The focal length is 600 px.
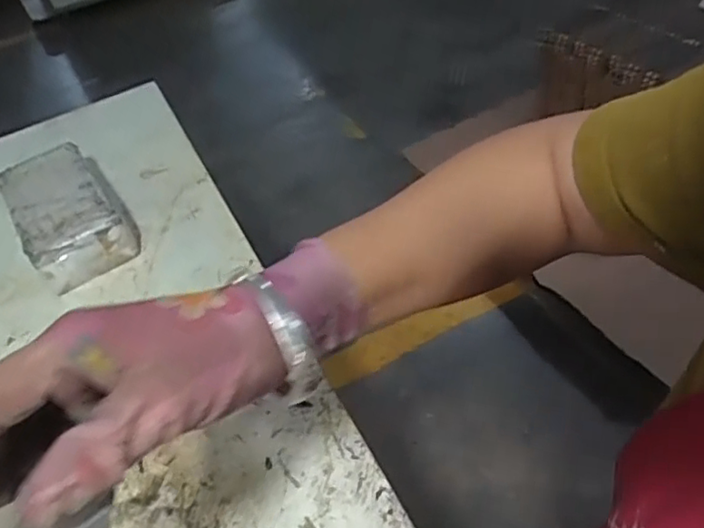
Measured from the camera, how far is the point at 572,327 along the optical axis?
1.560 meters

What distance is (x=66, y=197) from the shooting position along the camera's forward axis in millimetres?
716

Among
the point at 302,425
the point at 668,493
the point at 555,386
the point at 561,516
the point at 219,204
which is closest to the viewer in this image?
the point at 668,493

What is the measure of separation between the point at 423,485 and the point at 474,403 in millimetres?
229

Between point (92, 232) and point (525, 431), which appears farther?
point (525, 431)

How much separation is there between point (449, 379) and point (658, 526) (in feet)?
4.145

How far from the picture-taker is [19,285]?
71.7cm

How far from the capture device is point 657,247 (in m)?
0.281

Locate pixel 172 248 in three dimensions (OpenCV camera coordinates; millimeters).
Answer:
(-212, -19, 721)

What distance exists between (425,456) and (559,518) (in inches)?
12.37

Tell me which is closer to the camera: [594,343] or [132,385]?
[132,385]

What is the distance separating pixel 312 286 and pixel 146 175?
0.664 metres

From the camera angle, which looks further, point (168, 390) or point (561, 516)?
point (561, 516)

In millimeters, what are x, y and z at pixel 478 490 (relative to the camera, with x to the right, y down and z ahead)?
(285, 509, 1339)

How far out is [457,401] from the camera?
4.685 ft

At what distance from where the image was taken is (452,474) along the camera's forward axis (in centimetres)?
135.4

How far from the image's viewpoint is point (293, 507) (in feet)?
1.582

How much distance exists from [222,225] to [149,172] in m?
0.197

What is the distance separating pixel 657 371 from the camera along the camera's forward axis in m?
1.245

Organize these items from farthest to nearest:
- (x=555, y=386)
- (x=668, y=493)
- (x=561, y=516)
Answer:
(x=555, y=386), (x=561, y=516), (x=668, y=493)

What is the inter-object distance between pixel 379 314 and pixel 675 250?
14.4 cm

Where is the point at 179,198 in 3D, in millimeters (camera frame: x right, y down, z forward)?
(-230, -88, 810)

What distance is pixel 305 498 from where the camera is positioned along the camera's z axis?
1.595 ft
